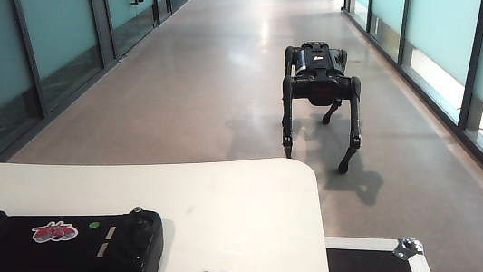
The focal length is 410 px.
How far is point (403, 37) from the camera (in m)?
3.212
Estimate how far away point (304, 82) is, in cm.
177.2
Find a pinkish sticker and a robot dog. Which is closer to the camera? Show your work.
Pinkish sticker: at (56, 232), depth ≈ 43.2 cm
Robot dog: at (320, 81), depth ≈ 174.9 cm
Depths: 43.2 < 174.9
Closer: pinkish sticker
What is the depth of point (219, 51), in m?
3.932
